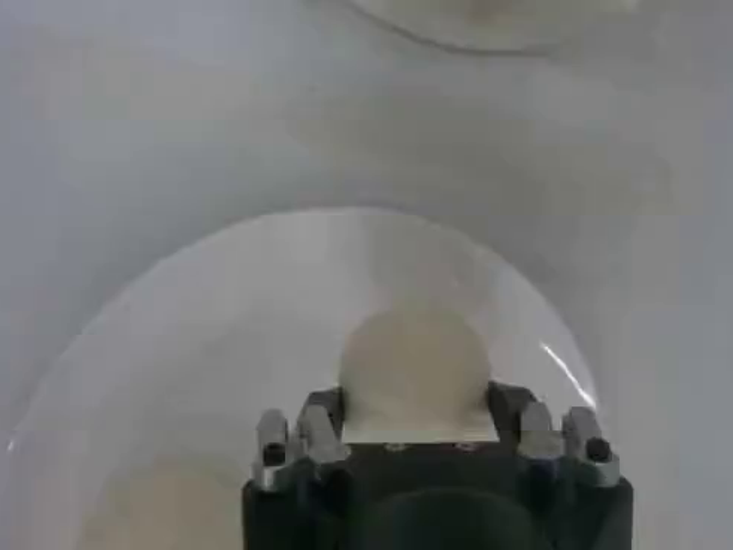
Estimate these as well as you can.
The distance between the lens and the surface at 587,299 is 30.1 cm.
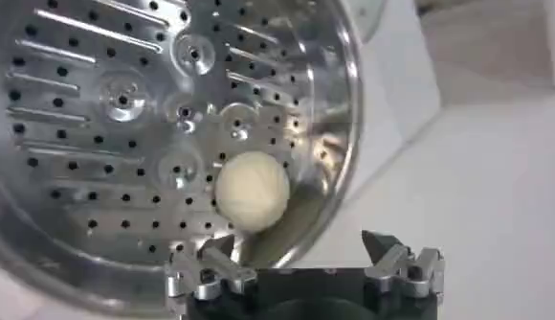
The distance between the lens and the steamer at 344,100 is 31.2 cm.
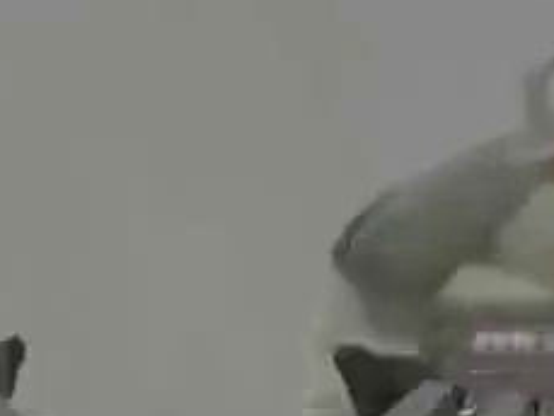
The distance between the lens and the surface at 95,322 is 59.3 cm.
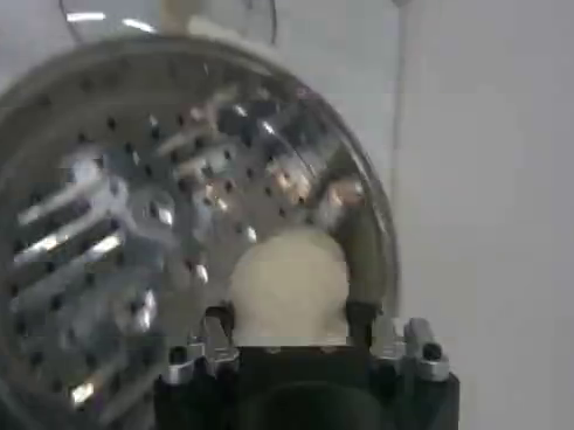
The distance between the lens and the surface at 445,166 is 56.5 cm.
